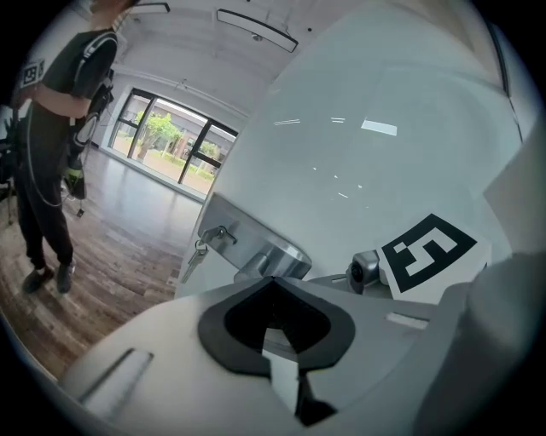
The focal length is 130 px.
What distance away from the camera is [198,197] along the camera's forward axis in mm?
2667

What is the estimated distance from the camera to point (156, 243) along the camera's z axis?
3.629 feet

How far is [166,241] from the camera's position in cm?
123.9

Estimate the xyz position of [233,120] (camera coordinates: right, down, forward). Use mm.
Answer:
(-889, -2075, 2391)

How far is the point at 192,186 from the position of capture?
9.250ft

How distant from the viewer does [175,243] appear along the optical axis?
1.306 meters

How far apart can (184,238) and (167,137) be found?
102.84 inches

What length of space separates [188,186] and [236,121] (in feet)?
6.285

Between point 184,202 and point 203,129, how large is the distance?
5.608 feet

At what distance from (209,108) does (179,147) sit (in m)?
1.125

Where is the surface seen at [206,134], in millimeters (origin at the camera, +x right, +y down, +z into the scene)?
(-1549, -1866, 2496)

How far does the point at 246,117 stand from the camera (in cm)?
221.5

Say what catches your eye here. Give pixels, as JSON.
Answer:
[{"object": "key", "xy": [197, 251]}]

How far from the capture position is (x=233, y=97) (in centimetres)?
205.4

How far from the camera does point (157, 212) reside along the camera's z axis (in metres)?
1.516
